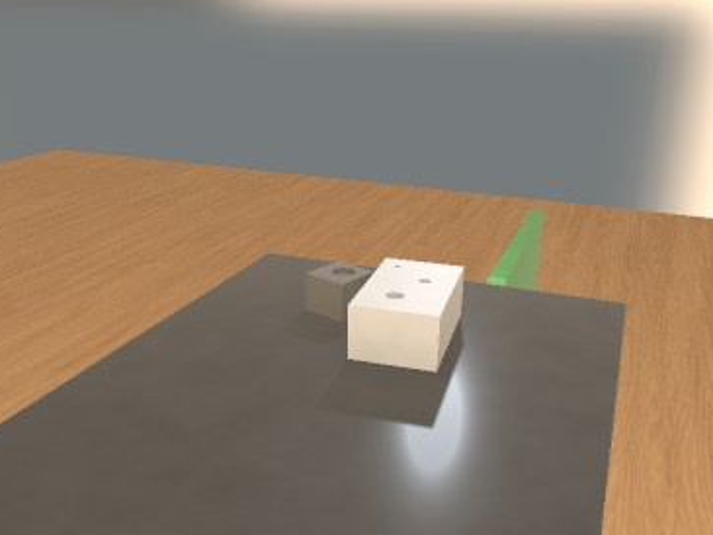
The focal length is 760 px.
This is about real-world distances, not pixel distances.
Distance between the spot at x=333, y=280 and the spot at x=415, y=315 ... 0.157 m
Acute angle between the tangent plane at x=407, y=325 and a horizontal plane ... 90 deg
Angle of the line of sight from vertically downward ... 71 deg
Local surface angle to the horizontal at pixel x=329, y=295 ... 90 deg
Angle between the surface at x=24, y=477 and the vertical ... 90 deg
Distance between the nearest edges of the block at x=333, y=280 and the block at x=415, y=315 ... 0.011 m
